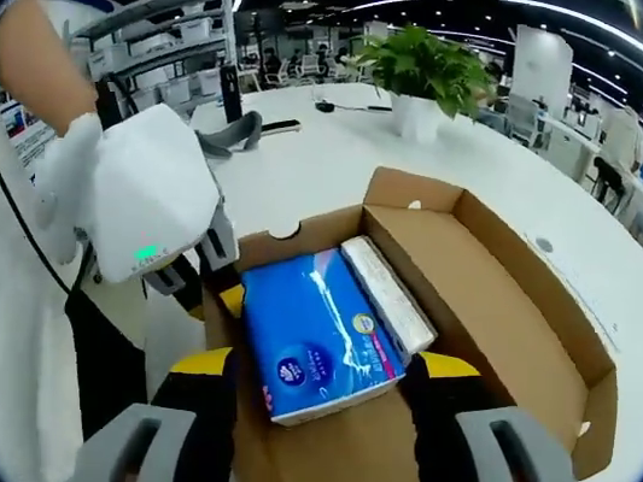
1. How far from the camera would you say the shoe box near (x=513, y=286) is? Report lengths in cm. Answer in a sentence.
Relative to the camera, the shoe box near (x=513, y=286) sits at a depth of 21.3 cm.
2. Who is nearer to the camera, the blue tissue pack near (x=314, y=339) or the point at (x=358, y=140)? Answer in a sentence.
The blue tissue pack near (x=314, y=339) and the point at (x=358, y=140) differ in depth, and the closer of them is the blue tissue pack near (x=314, y=339).
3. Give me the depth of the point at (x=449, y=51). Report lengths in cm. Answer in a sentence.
Looking through the camera, the point at (x=449, y=51) is about 43.0 cm away.
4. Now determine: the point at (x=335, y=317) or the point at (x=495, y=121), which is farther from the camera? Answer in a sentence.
Between the point at (x=495, y=121) and the point at (x=335, y=317), the one that lies farther from the camera is the point at (x=495, y=121).
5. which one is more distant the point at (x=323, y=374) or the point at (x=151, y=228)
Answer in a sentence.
Looking at the point at (x=323, y=374) and the point at (x=151, y=228), the one further back is the point at (x=323, y=374).
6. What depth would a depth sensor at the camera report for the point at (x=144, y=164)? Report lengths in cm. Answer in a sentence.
Looking through the camera, the point at (x=144, y=164) is about 7.6 cm away.
